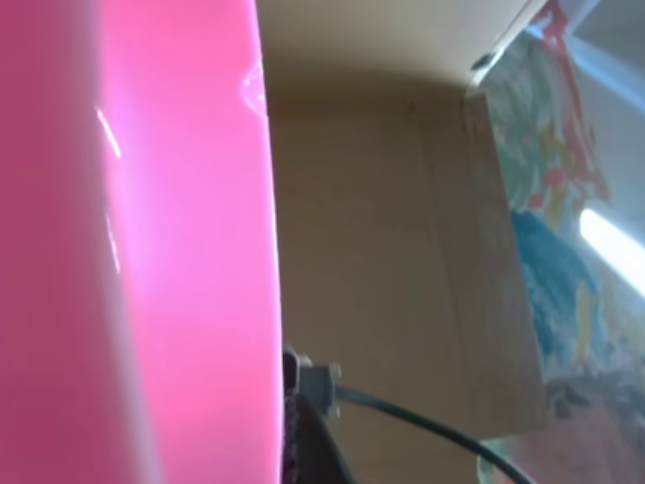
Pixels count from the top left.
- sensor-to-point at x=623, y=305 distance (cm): 234
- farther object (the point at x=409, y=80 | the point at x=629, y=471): point at x=629, y=471
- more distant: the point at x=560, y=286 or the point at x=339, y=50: point at x=560, y=286
